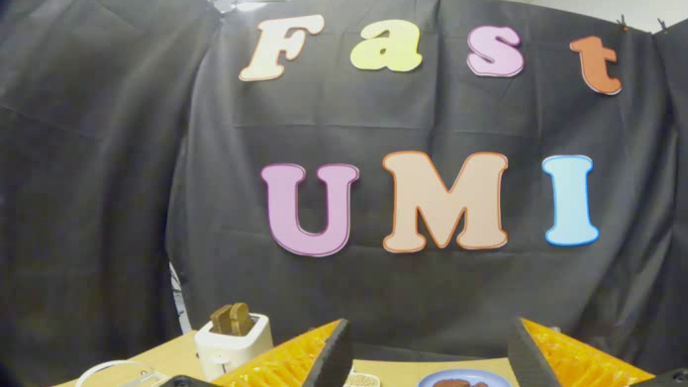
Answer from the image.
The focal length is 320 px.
Q1. What's the camera depth reading for pixel <683, 73>?
A1. 23.7 in

Q2. Distance, pixel <492, 251> to pixel <270, 33>?
A2. 48.0 in

Q3. the depth at pixel <653, 71>?
A3. 29.6 in

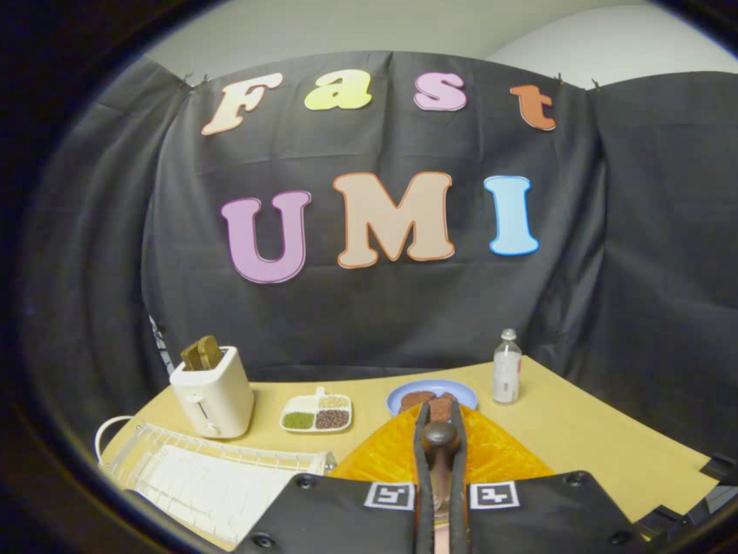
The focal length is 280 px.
Q4. What's the camera depth reading for pixel <444, 442>?
A4. 3.3 in

Q5. Distance, pixel <423, 309> to pixel <562, 349>?
A5. 23.0 in

Q6. the depth at pixel <505, 388>?
A6. 20.6 in

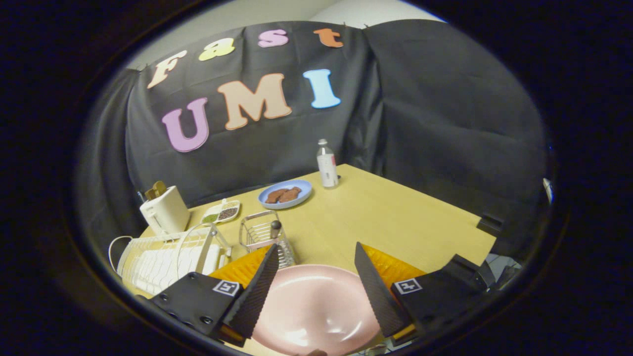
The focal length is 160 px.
Q7. What's the camera depth reading for pixel <379, 171>?
A7. 44.3 in

Q8. Distance, pixel <189, 192> to pixel <219, 233>?
A8. 27.2 in

Q9. the depth at pixel <219, 233>?
A9. 12.6 in

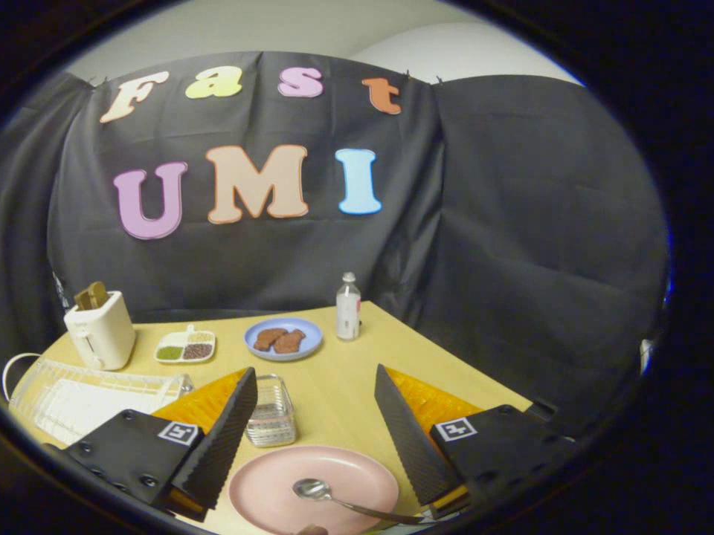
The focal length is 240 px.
Q10. What's the camera depth reading for pixel <362, 335>?
A10. 25.4 in

Q11. Distance, pixel <193, 281> to pixel <486, 232>?
A11. 46.5 in

Q12. the depth at pixel <143, 305>?
A12. 26.4 in

